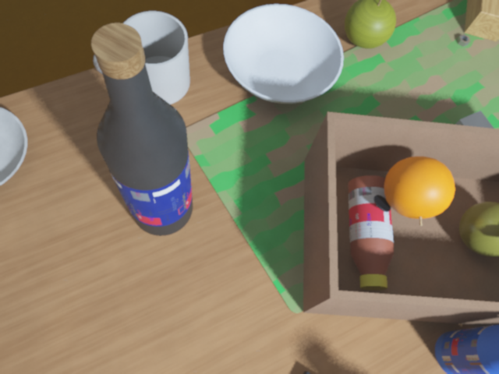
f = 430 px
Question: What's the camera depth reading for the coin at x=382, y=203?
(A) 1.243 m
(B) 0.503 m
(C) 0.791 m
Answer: B

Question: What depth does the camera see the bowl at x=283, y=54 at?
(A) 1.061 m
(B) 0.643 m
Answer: B

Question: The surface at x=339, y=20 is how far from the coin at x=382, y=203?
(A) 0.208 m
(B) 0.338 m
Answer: B

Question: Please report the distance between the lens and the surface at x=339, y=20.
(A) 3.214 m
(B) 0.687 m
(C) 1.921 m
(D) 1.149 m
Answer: B

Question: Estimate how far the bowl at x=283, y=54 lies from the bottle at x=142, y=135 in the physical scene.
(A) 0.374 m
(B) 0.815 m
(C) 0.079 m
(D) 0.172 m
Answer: A

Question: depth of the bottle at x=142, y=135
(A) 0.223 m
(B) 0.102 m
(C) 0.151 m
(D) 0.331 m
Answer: D

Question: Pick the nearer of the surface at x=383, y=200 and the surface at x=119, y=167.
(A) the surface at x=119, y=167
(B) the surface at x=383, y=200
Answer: A

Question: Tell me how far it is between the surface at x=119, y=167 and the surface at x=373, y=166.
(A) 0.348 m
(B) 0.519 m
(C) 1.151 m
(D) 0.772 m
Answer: A

